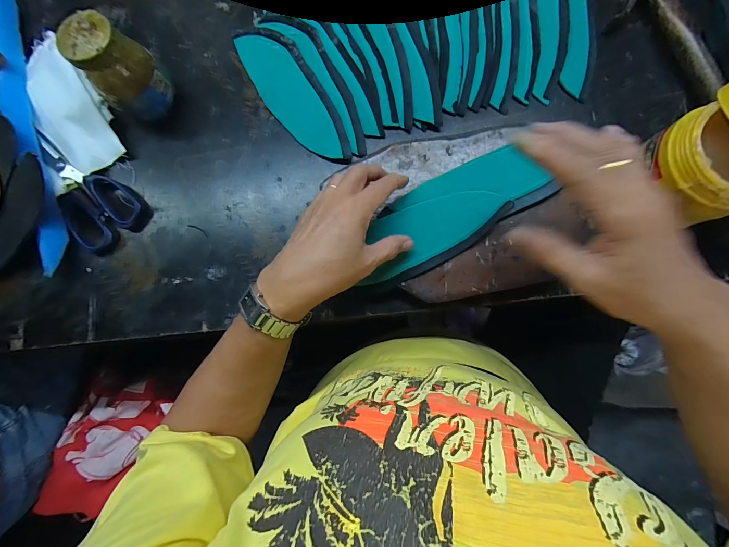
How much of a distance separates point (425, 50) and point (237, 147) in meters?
0.243

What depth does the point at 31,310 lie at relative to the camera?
0.360 meters

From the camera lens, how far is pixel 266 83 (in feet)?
1.210

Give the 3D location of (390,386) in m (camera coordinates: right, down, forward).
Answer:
(0.023, 0.098, 0.265)

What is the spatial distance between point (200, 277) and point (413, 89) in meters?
0.321

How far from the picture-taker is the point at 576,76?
0.352 metres

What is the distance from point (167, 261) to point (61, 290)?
0.420 ft

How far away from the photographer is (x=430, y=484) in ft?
0.570

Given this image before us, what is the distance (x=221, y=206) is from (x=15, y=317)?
0.275 meters

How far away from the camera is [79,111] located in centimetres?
34.9

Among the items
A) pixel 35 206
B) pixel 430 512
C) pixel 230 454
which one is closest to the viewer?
pixel 430 512

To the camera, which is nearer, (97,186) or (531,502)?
(531,502)

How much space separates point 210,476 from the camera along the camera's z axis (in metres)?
0.208

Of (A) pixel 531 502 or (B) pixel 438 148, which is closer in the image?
(A) pixel 531 502

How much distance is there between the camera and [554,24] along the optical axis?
35.4 centimetres

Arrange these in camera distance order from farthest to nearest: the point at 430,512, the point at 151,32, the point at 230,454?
the point at 151,32 → the point at 230,454 → the point at 430,512

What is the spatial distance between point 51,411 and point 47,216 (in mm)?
408

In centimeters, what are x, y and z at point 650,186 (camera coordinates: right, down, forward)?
(18.0, -5.5, 19.4)

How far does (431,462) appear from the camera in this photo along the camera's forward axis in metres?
0.186

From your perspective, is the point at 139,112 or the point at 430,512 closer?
the point at 430,512

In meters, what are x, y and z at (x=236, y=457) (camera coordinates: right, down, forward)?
(-0.108, 0.154, 0.259)

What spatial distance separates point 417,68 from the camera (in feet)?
1.139

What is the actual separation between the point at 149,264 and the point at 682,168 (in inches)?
20.84
